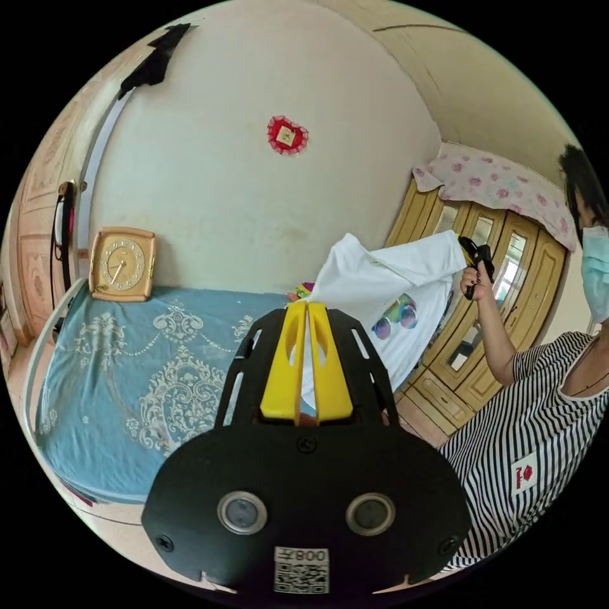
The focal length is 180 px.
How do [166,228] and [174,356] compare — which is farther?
[166,228]

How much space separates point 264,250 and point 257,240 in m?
0.099

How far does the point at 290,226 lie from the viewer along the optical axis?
1251 mm

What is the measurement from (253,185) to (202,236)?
0.453m

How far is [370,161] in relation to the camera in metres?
1.249

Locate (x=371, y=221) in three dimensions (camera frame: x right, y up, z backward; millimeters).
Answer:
(679, 946, -1692)

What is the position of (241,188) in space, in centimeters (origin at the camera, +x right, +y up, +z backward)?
(-40.4, 75.0, -90.6)

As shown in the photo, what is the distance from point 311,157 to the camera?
1.007m

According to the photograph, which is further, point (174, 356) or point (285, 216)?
point (285, 216)

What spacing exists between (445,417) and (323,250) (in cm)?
228.2

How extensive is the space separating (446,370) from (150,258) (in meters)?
2.638

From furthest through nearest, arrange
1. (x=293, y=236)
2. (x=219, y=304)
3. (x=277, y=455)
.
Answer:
(x=293, y=236)
(x=219, y=304)
(x=277, y=455)

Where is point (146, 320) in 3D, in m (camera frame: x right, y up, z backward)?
(-0.780, -0.049, -0.660)

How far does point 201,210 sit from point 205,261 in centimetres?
32.5

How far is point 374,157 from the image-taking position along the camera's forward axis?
1.241 metres

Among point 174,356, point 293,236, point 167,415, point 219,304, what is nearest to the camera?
point 167,415

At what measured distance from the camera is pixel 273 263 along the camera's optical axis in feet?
4.376

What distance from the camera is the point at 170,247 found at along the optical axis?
84.3 centimetres

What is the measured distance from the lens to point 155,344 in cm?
58.7

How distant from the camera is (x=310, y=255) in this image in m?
1.505

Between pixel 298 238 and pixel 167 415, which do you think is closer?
pixel 167 415

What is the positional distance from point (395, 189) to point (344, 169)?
33.86 inches

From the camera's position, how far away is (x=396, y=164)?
141.5 centimetres
